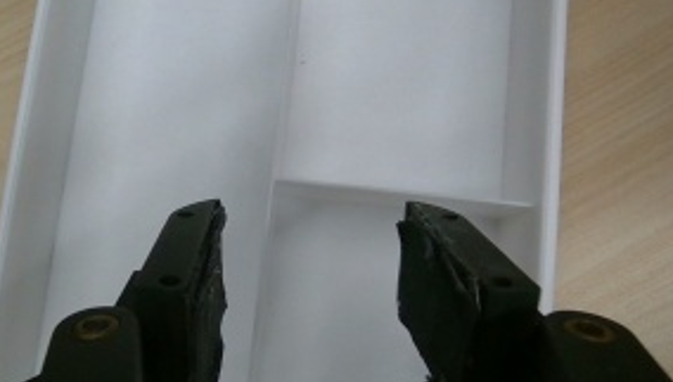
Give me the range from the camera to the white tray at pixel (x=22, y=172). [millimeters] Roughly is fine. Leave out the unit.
153

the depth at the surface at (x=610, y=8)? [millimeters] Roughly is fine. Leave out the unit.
193

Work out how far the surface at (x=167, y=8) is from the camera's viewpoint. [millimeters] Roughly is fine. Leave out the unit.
184

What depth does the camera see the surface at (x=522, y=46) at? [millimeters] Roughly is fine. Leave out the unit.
188

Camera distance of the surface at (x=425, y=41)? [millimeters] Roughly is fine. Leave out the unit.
188

